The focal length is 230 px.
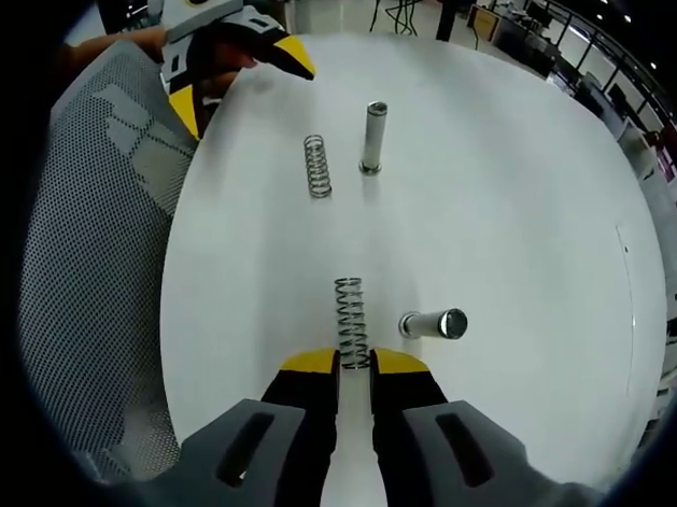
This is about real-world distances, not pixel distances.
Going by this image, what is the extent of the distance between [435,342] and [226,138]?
0.25 meters

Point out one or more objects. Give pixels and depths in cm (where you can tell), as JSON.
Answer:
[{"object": "upright grey metal pin", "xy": [434, 323], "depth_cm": 7.9}, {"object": "short coiled wire spring", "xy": [349, 313]}]

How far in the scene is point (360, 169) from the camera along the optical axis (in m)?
0.16

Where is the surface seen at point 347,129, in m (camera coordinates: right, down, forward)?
(0.007, -0.108, 0.178)

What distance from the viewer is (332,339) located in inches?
4.83

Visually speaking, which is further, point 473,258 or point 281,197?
point 281,197

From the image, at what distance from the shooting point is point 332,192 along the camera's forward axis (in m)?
0.16

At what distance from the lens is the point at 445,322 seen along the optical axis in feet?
0.23

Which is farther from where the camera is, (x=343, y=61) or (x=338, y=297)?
(x=343, y=61)

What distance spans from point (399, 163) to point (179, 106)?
6.79 inches

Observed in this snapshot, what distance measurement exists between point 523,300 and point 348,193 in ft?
0.50

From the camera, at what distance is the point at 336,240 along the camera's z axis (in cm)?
14.3

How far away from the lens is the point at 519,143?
0.587 feet

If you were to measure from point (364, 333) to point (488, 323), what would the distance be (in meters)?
0.08

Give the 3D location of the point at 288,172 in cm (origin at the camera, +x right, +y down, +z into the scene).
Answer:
(-3.8, -6.1, 16.4)

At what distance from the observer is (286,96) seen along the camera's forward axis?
204 mm

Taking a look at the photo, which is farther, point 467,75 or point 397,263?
point 467,75

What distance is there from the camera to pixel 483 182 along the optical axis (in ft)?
0.52
